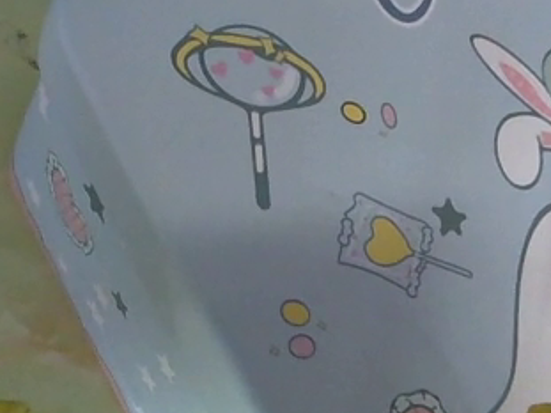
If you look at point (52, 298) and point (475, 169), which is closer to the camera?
point (475, 169)

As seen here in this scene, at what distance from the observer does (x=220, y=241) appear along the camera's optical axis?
88mm

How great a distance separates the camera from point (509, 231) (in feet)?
0.362

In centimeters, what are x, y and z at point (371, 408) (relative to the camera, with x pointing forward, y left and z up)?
(9.3, -1.3, -2.7)

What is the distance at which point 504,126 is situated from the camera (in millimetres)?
115

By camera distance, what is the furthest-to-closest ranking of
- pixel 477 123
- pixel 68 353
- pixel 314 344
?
pixel 68 353, pixel 477 123, pixel 314 344

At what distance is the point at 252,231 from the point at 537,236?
1.99 inches

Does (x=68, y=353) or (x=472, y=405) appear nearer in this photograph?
(x=472, y=405)

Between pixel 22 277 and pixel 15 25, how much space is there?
0.191ft

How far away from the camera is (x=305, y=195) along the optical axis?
0.094 meters

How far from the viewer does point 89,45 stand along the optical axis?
0.087 metres

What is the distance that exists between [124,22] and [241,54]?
0.054 ft

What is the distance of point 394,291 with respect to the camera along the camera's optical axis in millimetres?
98

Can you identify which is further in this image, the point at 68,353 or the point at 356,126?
the point at 68,353

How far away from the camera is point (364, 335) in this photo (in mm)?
95

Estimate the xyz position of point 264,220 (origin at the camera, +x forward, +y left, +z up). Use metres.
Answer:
(0.091, 0.001, -0.002)

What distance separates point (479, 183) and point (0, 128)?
0.102 metres

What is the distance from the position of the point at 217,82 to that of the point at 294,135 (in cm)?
1.3

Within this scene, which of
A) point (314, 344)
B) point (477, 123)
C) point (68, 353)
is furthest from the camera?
point (68, 353)

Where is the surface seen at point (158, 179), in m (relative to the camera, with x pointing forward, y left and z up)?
(0.087, 0.015, 0.003)

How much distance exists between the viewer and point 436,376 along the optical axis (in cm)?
9.9

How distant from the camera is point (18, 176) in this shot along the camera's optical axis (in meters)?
0.140

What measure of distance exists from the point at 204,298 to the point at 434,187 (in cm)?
4.0
